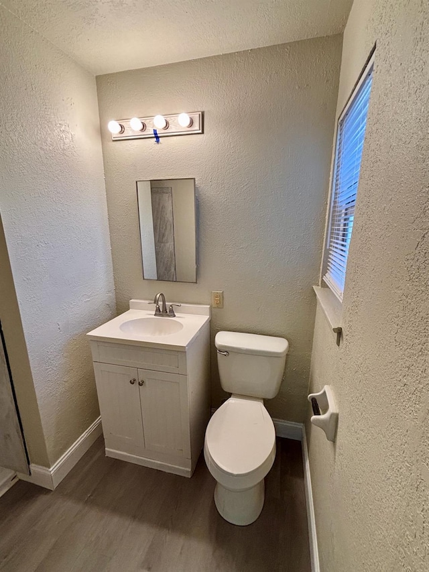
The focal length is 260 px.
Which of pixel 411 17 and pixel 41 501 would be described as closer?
pixel 411 17

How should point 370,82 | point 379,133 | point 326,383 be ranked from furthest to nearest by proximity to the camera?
point 326,383 → point 370,82 → point 379,133

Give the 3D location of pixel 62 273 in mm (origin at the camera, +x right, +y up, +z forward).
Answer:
(-881, 74, 1508)

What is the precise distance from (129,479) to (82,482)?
0.28m

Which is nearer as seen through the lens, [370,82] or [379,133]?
[379,133]

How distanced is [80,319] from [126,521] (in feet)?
3.68

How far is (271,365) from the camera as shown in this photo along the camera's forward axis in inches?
61.2

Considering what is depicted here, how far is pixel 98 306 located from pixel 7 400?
0.69 meters

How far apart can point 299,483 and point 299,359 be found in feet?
2.32

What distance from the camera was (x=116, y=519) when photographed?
4.41ft

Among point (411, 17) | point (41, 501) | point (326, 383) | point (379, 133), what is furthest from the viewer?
point (41, 501)

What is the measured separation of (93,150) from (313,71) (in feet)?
4.48

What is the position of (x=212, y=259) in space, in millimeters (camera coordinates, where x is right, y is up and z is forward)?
(-11, 173, 1724)

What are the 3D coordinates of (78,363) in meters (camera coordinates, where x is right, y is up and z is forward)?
(-0.87, -0.49, 1.67)

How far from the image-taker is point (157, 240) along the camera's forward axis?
5.82ft

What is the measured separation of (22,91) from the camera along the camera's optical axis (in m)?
1.23

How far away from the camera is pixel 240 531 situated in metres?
1.30

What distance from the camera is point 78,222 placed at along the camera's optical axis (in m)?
1.60

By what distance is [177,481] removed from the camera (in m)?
1.55

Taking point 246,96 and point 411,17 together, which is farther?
point 246,96

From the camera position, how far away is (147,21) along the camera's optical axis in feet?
4.02

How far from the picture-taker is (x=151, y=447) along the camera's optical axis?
160cm

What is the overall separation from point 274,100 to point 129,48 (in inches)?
32.9
